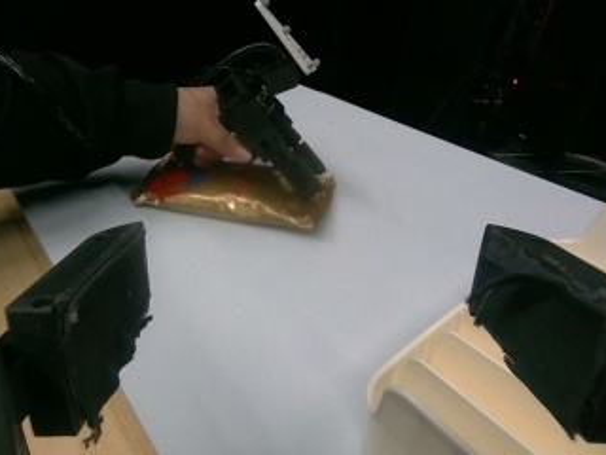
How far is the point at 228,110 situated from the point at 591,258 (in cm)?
30.2

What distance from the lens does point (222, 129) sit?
0.397 meters

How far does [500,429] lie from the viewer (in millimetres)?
181

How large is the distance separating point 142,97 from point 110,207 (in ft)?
0.378

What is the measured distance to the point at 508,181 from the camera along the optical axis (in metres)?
0.502

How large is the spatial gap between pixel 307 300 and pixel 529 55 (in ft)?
6.637

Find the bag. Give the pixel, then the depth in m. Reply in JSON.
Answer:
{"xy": [235, 194], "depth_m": 0.393}

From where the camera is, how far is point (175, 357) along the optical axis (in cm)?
26.8

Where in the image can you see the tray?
(434, 370)

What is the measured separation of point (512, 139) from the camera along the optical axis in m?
2.038

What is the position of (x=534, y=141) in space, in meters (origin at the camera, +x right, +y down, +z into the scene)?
(1.055, -0.395, 1.968)

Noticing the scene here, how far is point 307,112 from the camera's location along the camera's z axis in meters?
0.643

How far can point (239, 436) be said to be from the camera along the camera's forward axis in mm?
229

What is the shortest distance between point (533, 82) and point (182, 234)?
2036 mm

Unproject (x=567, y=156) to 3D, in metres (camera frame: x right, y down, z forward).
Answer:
(1.157, -0.313, 1.905)

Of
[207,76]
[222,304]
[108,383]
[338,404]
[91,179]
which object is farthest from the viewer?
[91,179]

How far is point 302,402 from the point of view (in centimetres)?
25.0

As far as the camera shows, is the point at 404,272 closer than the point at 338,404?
No

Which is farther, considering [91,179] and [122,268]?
[91,179]
